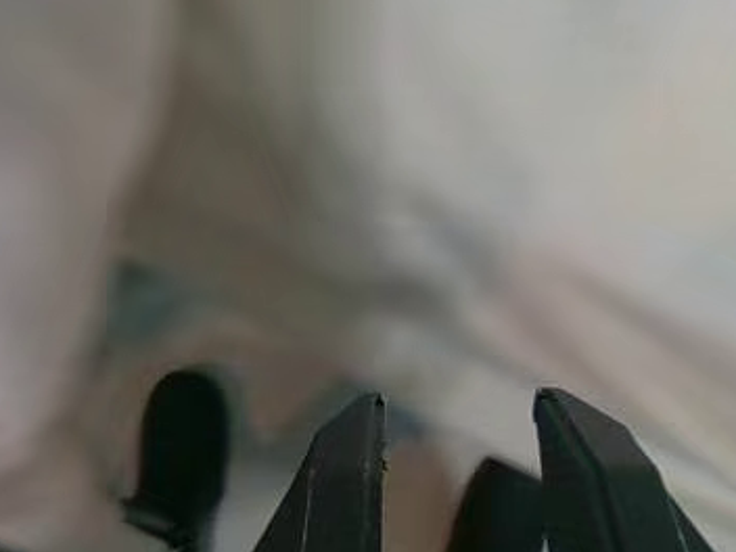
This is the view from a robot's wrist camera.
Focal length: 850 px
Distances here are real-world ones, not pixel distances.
### how far away is the point at (226, 65) from the point at (663, 498)
roughly 12.6 cm

### Depth reading at the point at (663, 498)?
About 8.0 cm from the camera.

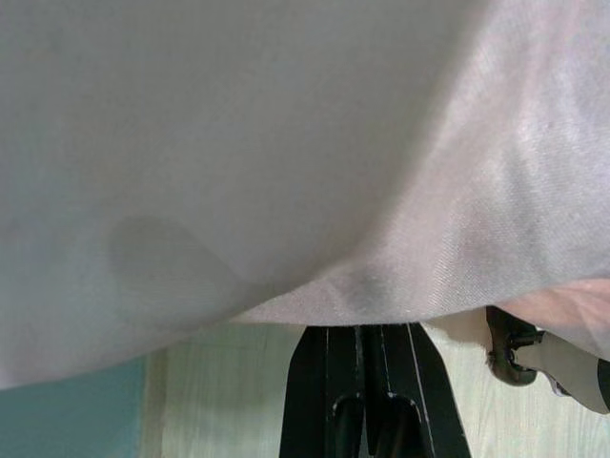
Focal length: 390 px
### how far away is the point at (474, 363) from the point at (390, 334)
roughly 61.4 cm

### Depth reading at the point at (583, 81)?
About 6.4 cm from the camera.

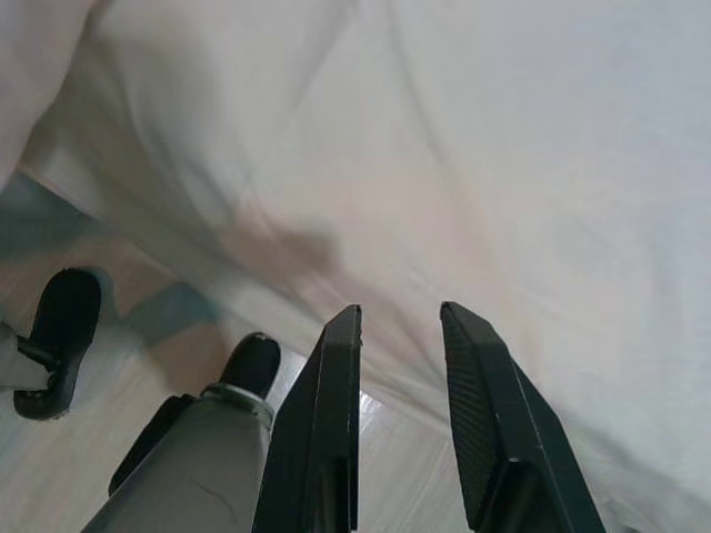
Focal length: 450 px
### how far away is the point at (633, 187) from the point at (224, 17)
roughly 21.2 cm

### Depth reading at the point at (618, 291)?
About 22.0 cm from the camera.

